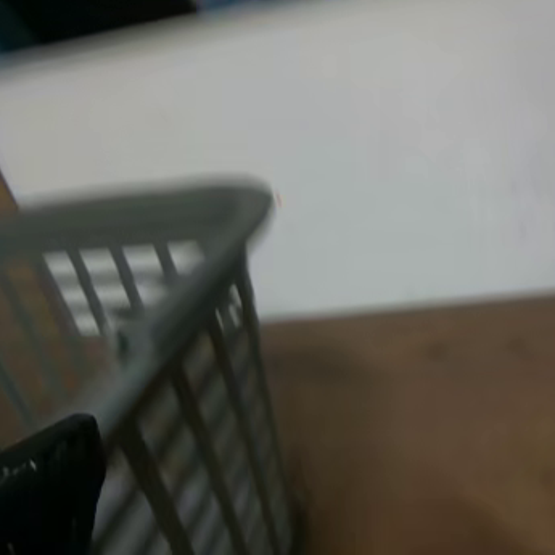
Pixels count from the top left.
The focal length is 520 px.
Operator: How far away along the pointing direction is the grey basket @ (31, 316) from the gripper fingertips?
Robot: 26.7 cm.
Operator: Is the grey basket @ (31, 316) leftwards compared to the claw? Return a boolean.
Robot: True
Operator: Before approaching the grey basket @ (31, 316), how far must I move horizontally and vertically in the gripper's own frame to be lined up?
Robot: Left: 24.6 cm, then down: 13.6 cm.
